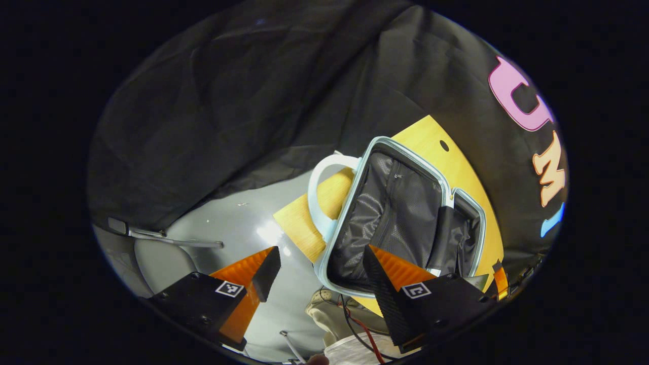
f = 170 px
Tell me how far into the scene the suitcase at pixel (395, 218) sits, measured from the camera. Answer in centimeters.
Roughly 25.1 cm.
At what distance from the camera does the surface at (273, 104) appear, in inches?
Roughly 17.8 in.
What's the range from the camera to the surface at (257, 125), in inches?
Roughly 19.5 in.
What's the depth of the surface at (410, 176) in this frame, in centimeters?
Roughly 30.9 cm.
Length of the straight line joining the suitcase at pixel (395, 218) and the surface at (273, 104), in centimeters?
Roughly 50.8 cm.
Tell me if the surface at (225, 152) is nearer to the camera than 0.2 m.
Nope.
